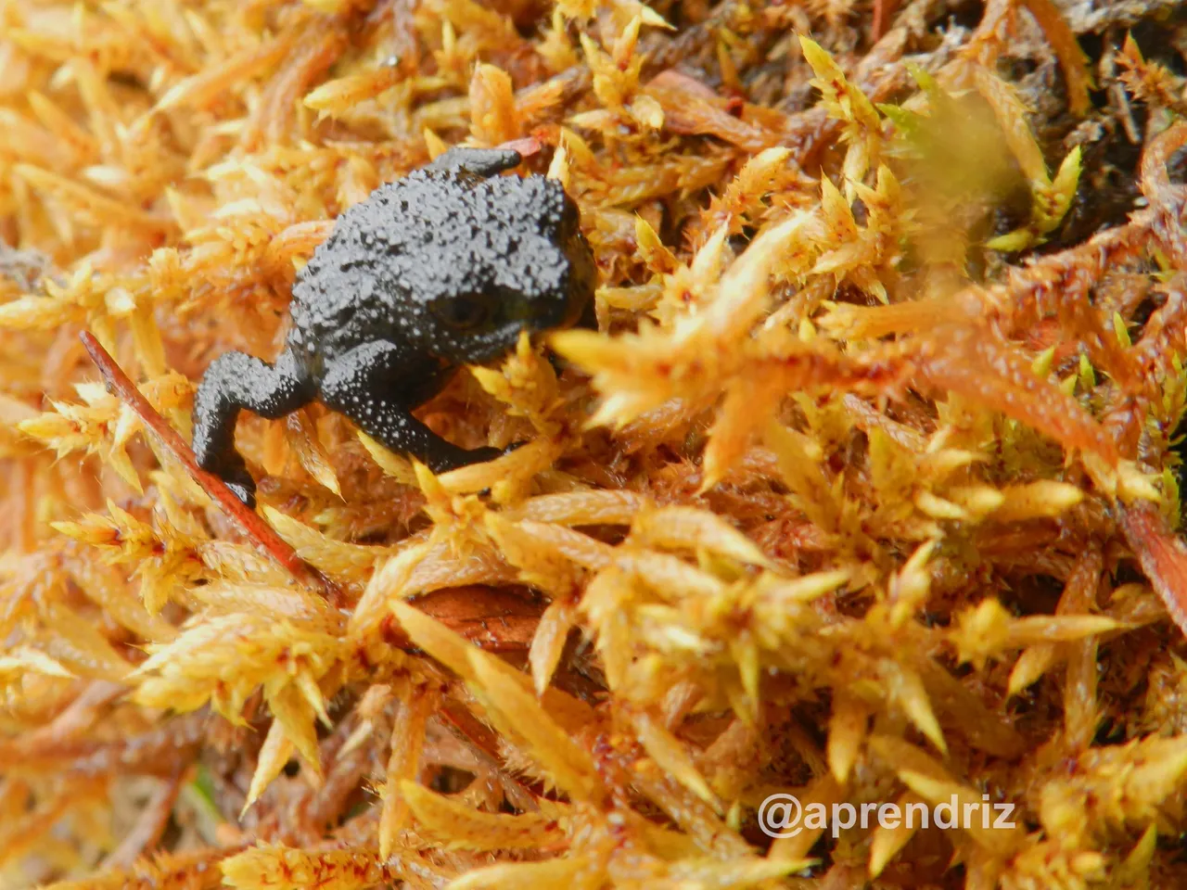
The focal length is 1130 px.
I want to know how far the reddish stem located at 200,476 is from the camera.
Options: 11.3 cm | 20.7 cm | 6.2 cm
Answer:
6.2 cm
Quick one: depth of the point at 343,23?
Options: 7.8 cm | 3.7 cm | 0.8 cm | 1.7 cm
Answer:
7.8 cm
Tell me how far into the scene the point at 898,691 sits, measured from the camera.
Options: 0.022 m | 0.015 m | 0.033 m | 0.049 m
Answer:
0.049 m
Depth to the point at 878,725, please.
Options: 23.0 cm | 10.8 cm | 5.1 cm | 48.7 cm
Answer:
5.1 cm
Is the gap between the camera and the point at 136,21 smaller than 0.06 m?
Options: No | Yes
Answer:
No
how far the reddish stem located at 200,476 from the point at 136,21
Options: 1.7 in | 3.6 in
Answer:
1.7 in
